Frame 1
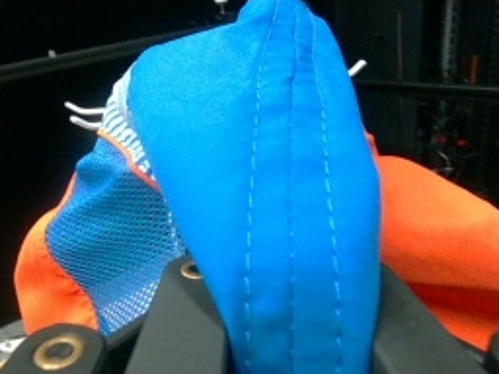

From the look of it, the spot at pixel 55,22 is 1.36 metres from the camera.
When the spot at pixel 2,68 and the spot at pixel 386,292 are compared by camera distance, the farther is the spot at pixel 2,68.
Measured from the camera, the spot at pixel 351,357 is 0.07 metres away.
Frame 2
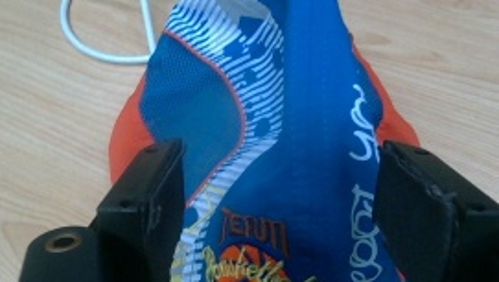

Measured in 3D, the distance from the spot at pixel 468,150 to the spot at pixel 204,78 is 0.16 metres.
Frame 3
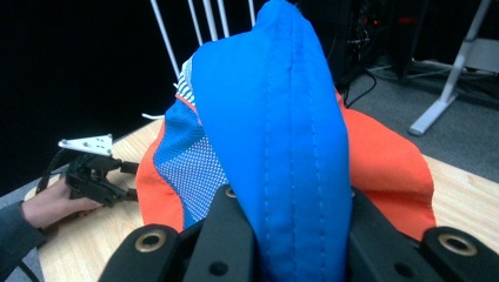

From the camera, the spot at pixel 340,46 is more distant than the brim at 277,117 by 1.62 metres.
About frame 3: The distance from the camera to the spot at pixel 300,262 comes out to 0.06 metres.
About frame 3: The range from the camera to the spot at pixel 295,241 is 0.06 metres.
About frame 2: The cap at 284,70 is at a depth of 0.15 metres.
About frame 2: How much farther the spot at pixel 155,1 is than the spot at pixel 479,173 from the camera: 0.09 metres.
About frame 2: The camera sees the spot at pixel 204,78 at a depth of 0.22 metres.
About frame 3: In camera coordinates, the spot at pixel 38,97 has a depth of 1.19 metres.
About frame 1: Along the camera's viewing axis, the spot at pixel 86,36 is 1.43 metres out.
